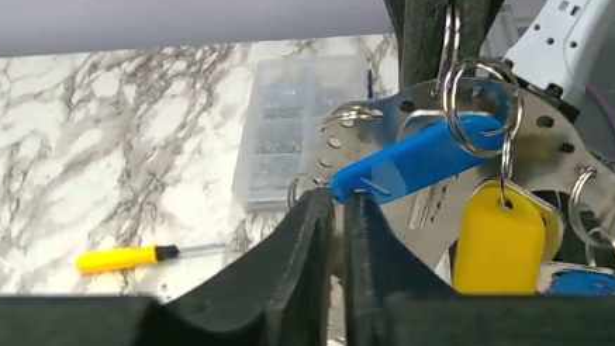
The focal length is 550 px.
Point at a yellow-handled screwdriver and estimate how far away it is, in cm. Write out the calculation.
Position in the image: (121, 258)
Opposite edges: (76, 264), (224, 246)
Apparent size = sqrt((224 - 76)^2 + (264 - 246)^2) = 149 px
Real size ≈ 14.4 cm
Distance from the camera = focal length * real size / apparent size = 550 * 14.4 / 149 = 53.2 cm
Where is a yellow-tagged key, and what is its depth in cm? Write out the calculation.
Position in the image: (503, 239)
Opposite edges: (460, 234), (545, 248)
Apparent size = sqrt((545 - 460)^2 + (248 - 234)^2) = 86 px
Real size ≈ 2.1 cm
Distance from the camera = focal length * real size / apparent size = 550 * 2.1 / 86 = 13.4 cm
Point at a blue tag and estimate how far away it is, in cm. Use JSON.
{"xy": [427, 156], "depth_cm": 13.2}
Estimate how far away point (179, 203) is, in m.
0.592
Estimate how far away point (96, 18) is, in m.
0.783
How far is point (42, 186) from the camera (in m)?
0.625
